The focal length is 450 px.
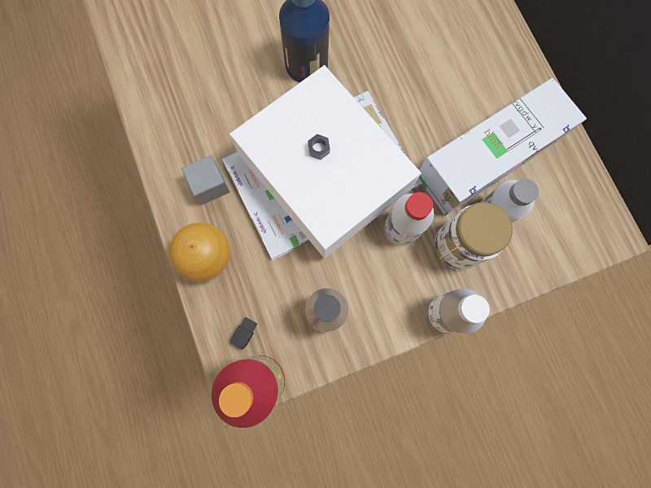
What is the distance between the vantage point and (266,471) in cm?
135.0

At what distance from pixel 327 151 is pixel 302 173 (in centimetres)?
4.1

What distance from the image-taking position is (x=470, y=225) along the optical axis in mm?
518

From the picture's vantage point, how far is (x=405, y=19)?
693 mm

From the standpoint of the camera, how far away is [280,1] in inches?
27.42

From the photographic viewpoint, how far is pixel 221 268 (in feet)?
1.87

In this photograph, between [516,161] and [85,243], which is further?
[85,243]

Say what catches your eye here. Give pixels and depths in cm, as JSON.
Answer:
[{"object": "plug", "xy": [243, 333], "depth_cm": 58.1}, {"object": "bottle", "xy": [514, 198], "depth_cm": 53.5}]

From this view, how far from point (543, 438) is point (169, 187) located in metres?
1.35

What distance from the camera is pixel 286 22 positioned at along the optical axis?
562 mm

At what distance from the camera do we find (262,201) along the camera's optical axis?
24.30 inches

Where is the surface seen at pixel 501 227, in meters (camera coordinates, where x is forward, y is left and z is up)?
(0.518, -0.204, 0.019)

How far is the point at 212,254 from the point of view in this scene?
1.806ft

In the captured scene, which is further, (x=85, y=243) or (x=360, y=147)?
(x=85, y=243)

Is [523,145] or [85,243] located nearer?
[523,145]

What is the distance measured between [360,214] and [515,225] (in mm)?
240

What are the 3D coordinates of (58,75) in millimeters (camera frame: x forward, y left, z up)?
(1603, 957, 604)

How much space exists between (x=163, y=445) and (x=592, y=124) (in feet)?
4.59
